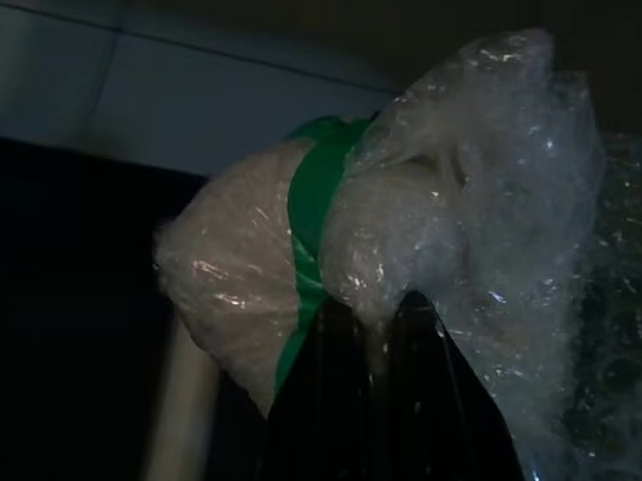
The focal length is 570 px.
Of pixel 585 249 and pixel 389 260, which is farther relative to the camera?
pixel 585 249

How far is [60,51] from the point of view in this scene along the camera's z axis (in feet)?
2.61

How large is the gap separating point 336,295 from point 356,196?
0.02 metres

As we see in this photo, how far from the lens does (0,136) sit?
75.8cm

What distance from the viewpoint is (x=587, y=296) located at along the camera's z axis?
13.1 cm

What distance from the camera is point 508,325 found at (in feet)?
0.40

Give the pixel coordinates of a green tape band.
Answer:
(316, 219)

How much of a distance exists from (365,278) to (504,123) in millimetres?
45

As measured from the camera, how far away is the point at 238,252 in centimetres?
12.5

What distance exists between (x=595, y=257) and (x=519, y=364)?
33 mm

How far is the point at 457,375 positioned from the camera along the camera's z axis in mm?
80

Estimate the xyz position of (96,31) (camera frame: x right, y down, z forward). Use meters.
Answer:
(-0.328, -0.307, 0.805)

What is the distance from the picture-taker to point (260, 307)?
0.12 m

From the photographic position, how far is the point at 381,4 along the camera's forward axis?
84.9 centimetres

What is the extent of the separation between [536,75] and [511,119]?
0.01 m

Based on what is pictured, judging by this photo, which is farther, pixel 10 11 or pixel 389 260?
pixel 10 11

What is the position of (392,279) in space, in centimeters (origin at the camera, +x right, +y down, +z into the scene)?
(1.2, 0.7, 9.5)
